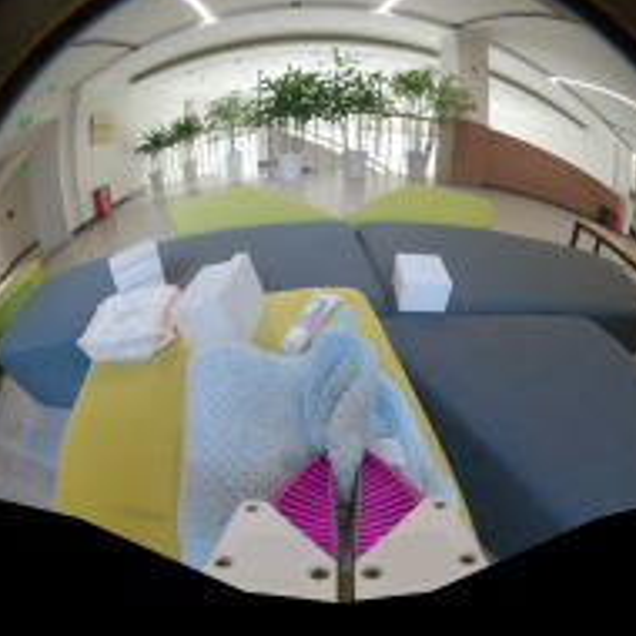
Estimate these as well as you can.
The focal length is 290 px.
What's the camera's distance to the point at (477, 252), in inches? 25.3
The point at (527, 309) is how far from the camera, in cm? 46.3
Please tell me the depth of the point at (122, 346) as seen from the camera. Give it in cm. 30.9
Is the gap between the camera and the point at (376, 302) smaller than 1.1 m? Yes
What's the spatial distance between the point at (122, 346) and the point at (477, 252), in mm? 751
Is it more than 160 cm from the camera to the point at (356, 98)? Yes
